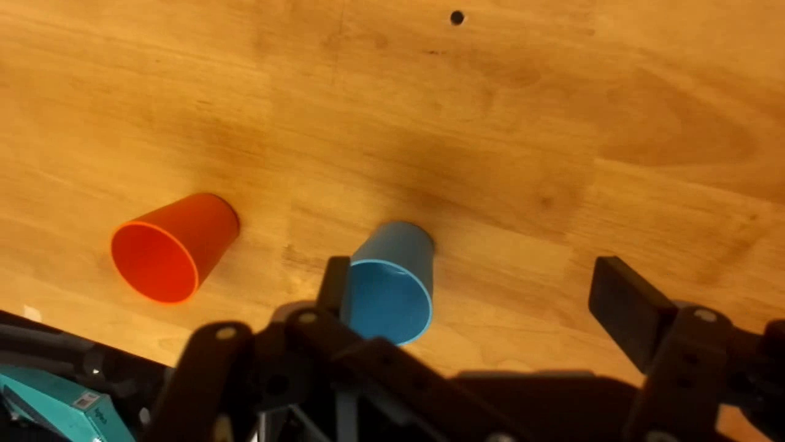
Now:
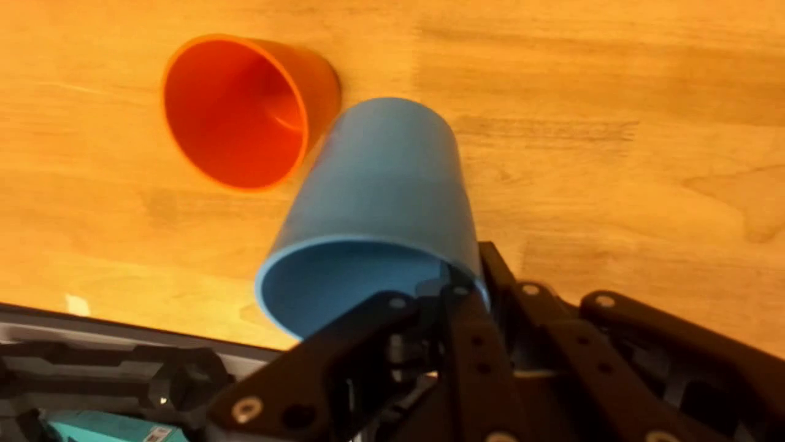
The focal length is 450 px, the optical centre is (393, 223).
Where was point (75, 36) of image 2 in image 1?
[55, 147]
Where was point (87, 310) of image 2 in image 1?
[39, 318]
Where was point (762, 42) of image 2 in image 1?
[486, 261]
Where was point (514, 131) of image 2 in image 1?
hidden
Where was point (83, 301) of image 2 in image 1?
[37, 311]
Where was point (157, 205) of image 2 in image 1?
[104, 262]
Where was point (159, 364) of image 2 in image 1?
hidden
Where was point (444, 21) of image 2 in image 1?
[308, 204]
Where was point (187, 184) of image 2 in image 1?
hidden
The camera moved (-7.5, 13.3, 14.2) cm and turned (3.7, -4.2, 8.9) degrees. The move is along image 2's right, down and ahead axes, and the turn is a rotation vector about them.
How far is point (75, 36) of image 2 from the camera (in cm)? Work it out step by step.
In image 1: (55, 147)
Lens distortion: small
Corrected for the turn = (55, 147) rotated by (-3.7, 4.2, -8.9) degrees = (100, 227)
Parallax in y = 227 - 36 = 191 px
Pixels from centre = 227 - 223 = 4 px
Depth = (focal length × move down - pixels from centre × move ahead) / parallax = (450 × 13.3 - 4 × 14.2) / 191 = (5985 - 56.8) / 191 = 5928.2 / 191 = 31.0 cm
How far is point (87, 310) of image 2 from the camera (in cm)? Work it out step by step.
In image 1: (39, 318)
Lens distortion: small
Corrected for the turn = (39, 318) rotated by (-3.7, 4.2, -8.9) degrees = (104, 393)
Parallax in y = 393 - 310 = 83 px
Pixels from centre = 393 - 223 = 170 px
Depth = (focal length × move down - pixels from centre × move ahead) / parallax = (450 × 13.3 - 170 × 14.2) / 83 = (5985 - 2414) / 83 = 3571 / 83 = 43.0 cm
